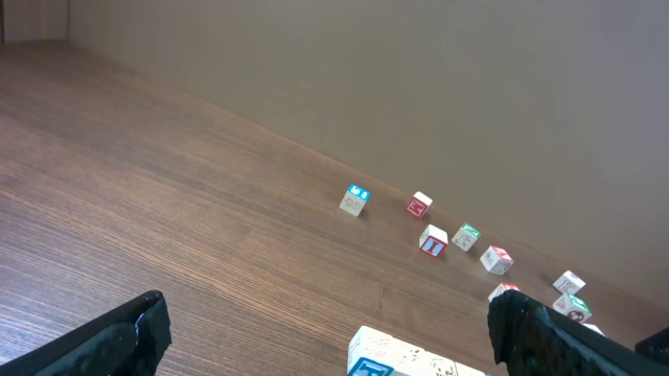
Should the end effector go left or right so it's aligned with the cube near (356, 197)?
1: left
2: right

2

Robot self-check: advance 16 cm in gripper direction; still short of the cube near (356, 197)?
1: Yes
2: No

1

